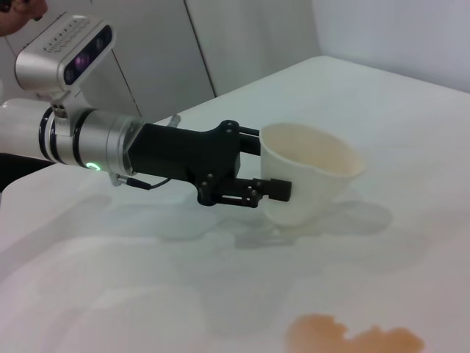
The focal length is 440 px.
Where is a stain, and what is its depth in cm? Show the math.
Location: (353, 341)
Endpoints: (287, 333), (415, 333)
Size in pixels = 415 - 287 = 128 px
Physical size ~ 8.8 cm
Depth = focal length * physical size / size in pixels = 440 * 8.8 / 128 = 30.3 cm
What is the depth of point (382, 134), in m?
0.542
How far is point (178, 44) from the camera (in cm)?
172.8
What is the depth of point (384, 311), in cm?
32.8
